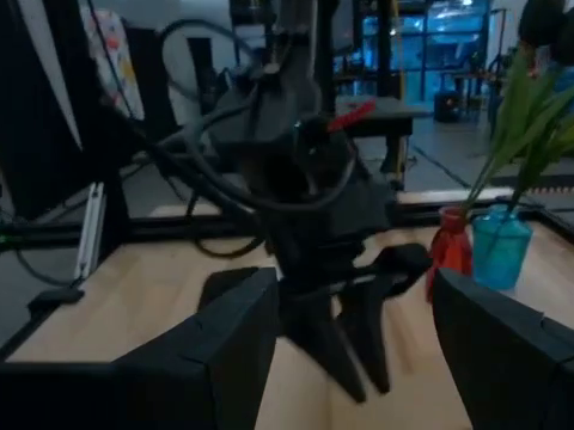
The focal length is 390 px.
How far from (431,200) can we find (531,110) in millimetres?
452

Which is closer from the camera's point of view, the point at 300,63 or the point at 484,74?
the point at 300,63

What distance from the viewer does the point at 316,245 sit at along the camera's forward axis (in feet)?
0.896

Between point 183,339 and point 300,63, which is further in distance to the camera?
point 300,63

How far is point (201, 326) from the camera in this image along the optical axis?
0.073 m

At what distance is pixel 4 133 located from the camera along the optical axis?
9.774ft

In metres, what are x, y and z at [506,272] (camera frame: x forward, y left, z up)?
(0.448, -0.266, -0.070)

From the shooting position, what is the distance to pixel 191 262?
0.597 m

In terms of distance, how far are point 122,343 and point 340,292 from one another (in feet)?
0.891

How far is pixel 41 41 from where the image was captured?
3.165m

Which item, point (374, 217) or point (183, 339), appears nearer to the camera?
point (183, 339)

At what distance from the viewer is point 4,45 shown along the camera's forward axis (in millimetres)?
2943

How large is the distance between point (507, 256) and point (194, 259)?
1.419 ft

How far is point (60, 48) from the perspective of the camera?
0.565m

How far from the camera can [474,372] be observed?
0.079 m

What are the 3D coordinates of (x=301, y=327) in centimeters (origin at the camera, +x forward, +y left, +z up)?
(26.8, -1.1, -7.8)

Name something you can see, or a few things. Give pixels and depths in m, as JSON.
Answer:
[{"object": "red vase", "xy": [452, 256], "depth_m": 0.428}]

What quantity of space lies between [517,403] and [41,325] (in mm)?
535
